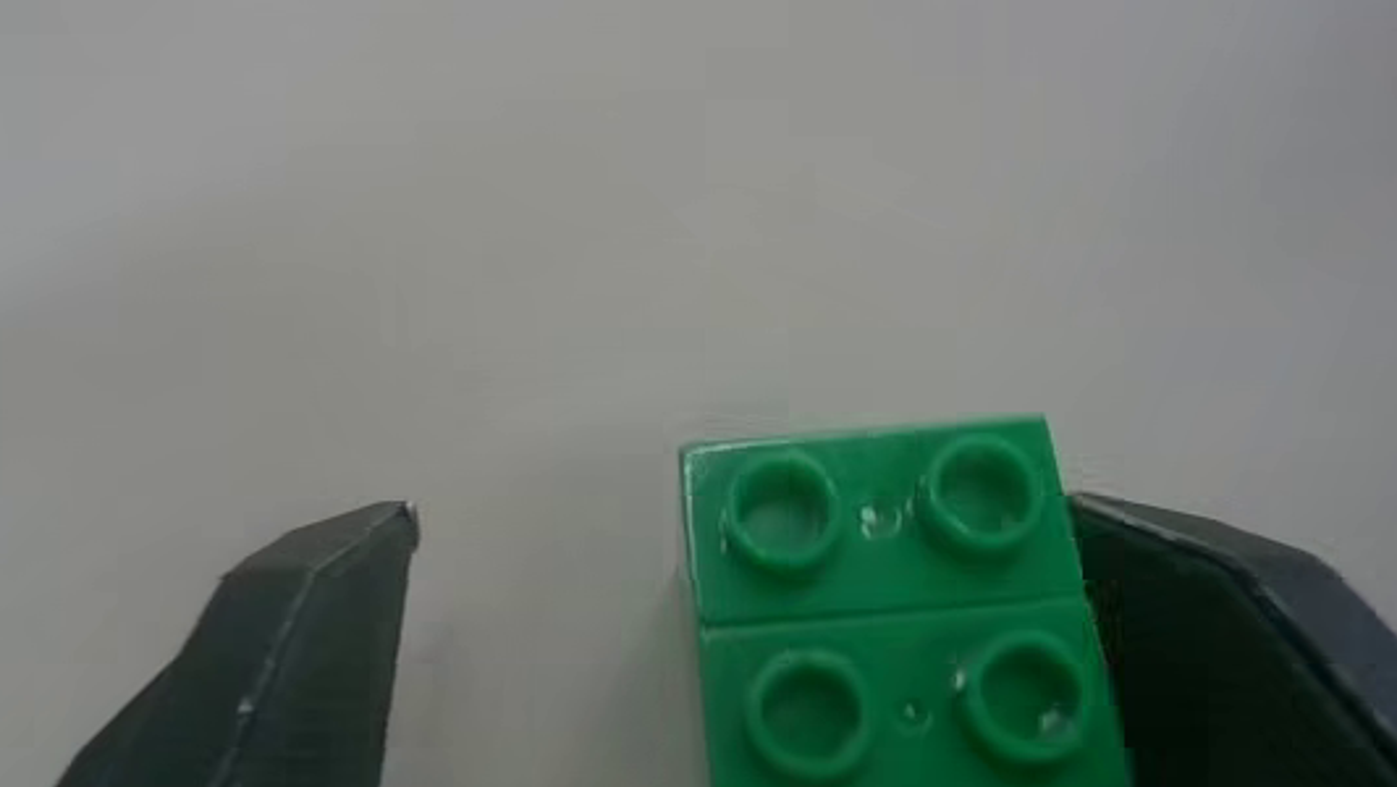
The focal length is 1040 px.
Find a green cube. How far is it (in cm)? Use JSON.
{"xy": [897, 644], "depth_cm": 8.0}
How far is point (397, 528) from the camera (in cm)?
9.3
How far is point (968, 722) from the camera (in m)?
0.078
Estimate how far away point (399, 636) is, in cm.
10.3
